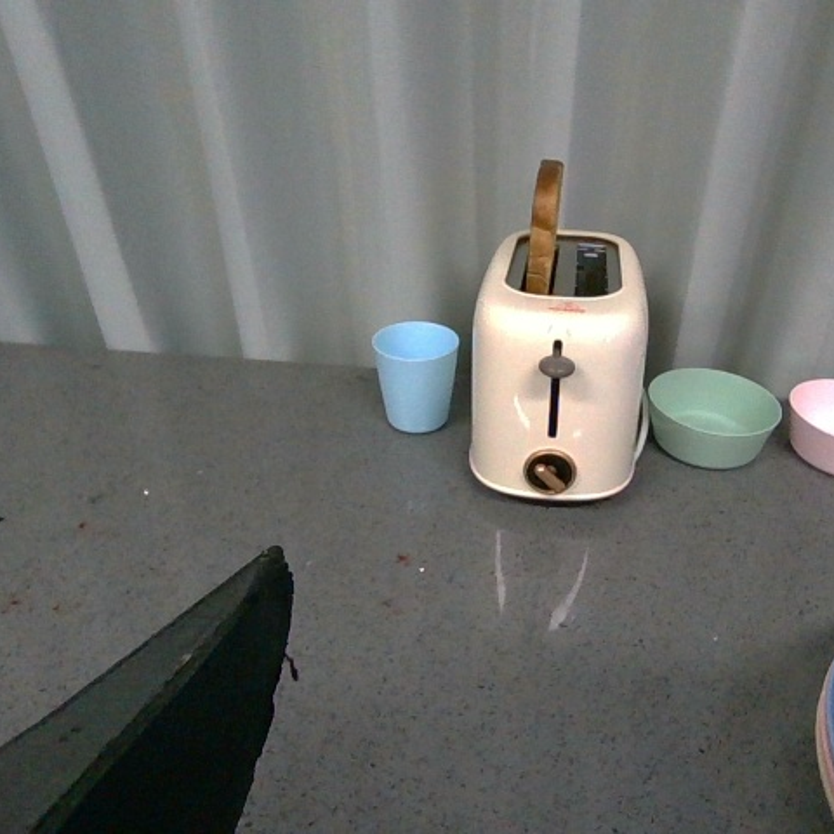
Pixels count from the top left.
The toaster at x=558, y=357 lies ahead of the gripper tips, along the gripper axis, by 0.342 metres.
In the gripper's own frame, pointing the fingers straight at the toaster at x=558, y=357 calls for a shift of 0.023 metres to the right and 0.119 metres down.
